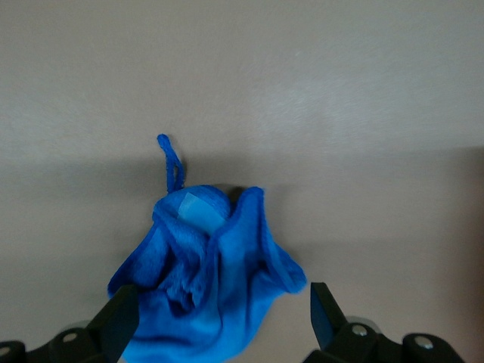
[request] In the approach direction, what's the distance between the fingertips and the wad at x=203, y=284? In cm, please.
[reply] 2.8 cm
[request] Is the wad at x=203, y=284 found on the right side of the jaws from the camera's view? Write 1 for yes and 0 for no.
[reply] 0
